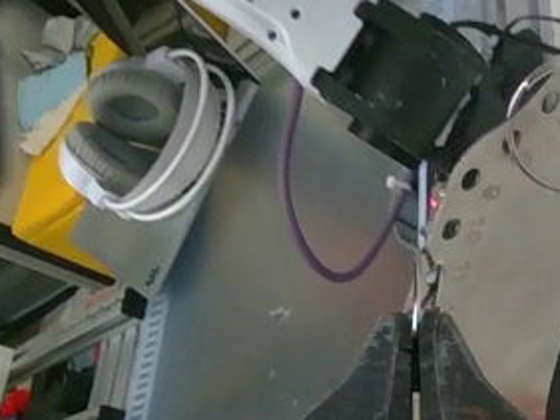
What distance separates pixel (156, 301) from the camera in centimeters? 88.2 centimetres or so.
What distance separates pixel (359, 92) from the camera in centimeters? 49.5 centimetres or so.
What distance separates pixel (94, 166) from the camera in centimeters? 91.3 centimetres or so.
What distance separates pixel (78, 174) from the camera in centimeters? 92.3 centimetres or so.
